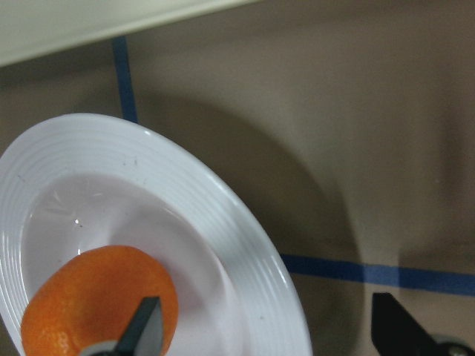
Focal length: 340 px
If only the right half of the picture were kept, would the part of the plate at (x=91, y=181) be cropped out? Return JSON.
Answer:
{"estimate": "yes"}
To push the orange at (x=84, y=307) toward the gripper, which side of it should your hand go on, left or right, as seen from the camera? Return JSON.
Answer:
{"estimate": "left"}
